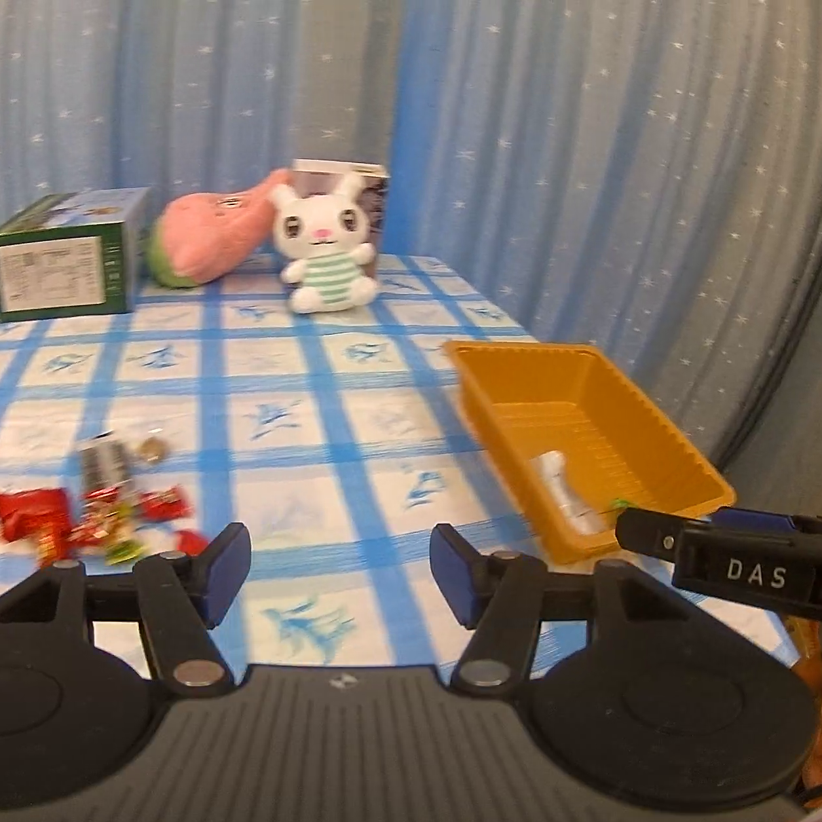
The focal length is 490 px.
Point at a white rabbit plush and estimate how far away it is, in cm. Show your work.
Position in the image: (320, 232)
Edges: (280, 251), (366, 238)
Size in the image = √((366 − 280)² + (251 − 238)²) = 87 px
Actual size ≈ 11.6 cm
Distance from the camera = focal length × actual size ÷ size in the image = 490 × 11.6 ÷ 87 = 65.3 cm
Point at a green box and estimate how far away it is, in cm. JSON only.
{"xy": [65, 255], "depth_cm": 53.8}
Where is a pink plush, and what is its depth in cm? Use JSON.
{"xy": [204, 234], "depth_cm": 63.2}
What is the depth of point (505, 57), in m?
0.680
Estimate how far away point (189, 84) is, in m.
0.720
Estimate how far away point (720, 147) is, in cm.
70.9
